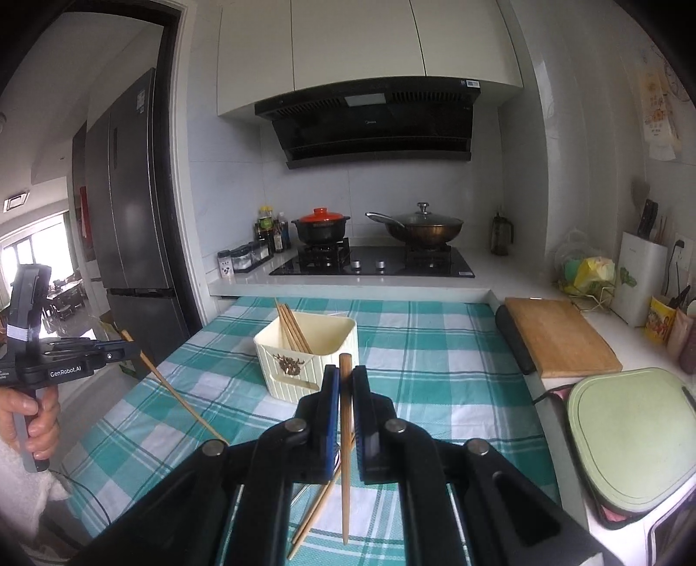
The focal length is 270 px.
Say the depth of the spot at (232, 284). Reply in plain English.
About 96.3cm from the camera.
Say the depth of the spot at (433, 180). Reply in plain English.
About 115.5cm from the camera.
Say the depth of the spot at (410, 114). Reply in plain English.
About 89.8cm from the camera.
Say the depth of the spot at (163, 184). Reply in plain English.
About 78.1cm from the camera.
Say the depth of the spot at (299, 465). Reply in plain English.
About 6.4cm from the camera.
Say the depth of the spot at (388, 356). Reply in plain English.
About 58.2cm from the camera.
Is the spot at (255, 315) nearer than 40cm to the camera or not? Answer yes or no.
no
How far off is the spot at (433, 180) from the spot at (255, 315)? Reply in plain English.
Just about 101.2cm.
